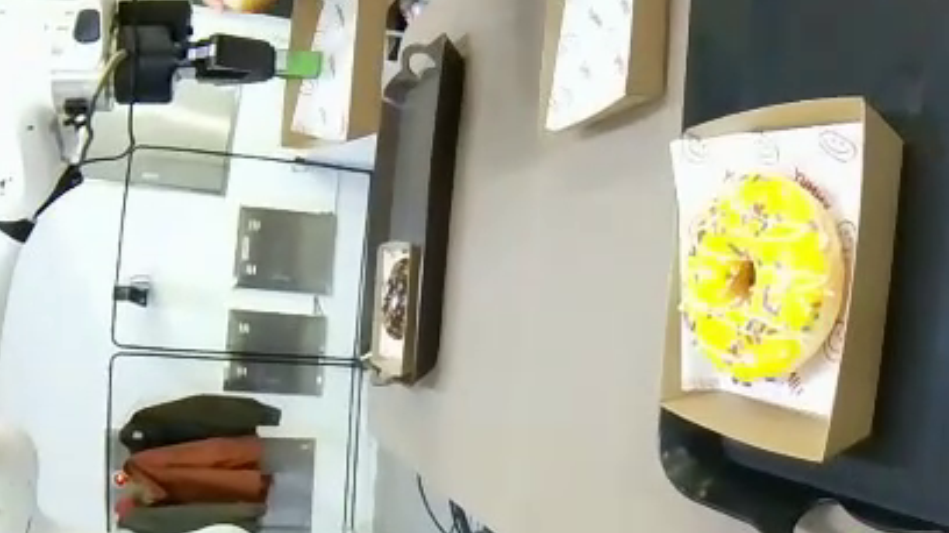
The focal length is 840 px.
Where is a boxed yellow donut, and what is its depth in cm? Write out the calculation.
Location: (787, 189)
Opposite edges: (774, 451), (788, 104)
Span in the image = sqrt((788 - 774)^2 + (451 - 104)^2) = 347 px
Actual span: about 15.0 cm
Distance from the camera = focal length * actual span / span in the image = 840 * 15.0 / 347 = 36.3 cm
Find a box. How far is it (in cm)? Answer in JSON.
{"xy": [780, 429], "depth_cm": 35.4}
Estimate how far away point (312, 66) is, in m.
0.64
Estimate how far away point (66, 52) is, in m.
0.54
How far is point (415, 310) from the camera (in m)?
0.87
